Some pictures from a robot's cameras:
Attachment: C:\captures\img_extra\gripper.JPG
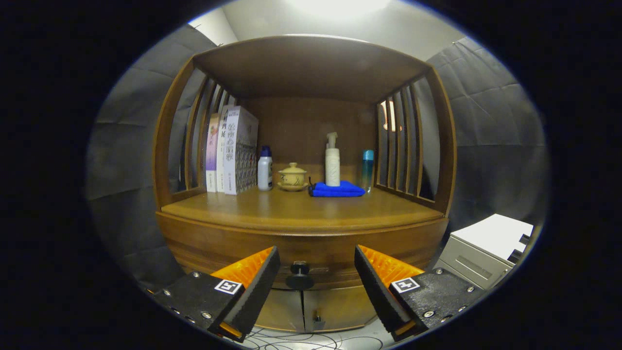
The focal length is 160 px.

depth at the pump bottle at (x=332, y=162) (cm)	45.9
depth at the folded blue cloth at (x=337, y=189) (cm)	39.1
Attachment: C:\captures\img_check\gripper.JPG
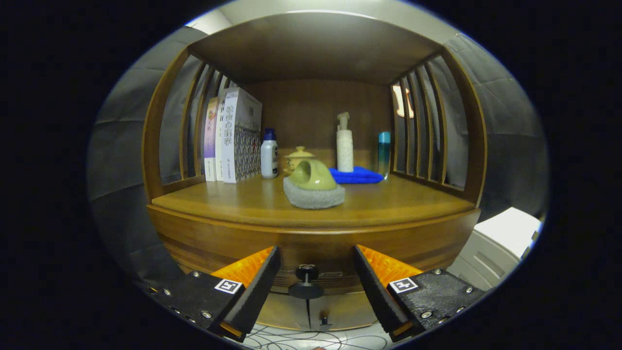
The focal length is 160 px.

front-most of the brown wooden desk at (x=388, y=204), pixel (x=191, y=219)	pixel (x=191, y=219)
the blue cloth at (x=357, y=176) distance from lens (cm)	33.5
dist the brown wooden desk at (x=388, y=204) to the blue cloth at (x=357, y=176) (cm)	14.2
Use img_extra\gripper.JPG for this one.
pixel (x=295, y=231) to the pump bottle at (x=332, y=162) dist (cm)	30.4
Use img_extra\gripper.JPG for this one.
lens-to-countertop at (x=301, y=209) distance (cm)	28.4
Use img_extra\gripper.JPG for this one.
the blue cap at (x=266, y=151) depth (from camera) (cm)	41.2
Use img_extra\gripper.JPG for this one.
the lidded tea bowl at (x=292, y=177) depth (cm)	42.1
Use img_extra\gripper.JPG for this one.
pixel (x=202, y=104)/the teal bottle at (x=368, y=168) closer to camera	pixel (x=202, y=104)
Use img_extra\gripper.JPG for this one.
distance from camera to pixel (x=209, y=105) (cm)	30.4
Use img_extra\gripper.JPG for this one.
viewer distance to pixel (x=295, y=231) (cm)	19.9
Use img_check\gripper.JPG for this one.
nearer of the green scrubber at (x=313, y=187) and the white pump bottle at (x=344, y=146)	green scrubber
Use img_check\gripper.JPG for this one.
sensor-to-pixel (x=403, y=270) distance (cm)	8.2
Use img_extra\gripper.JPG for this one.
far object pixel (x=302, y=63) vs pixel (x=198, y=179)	pixel (x=198, y=179)
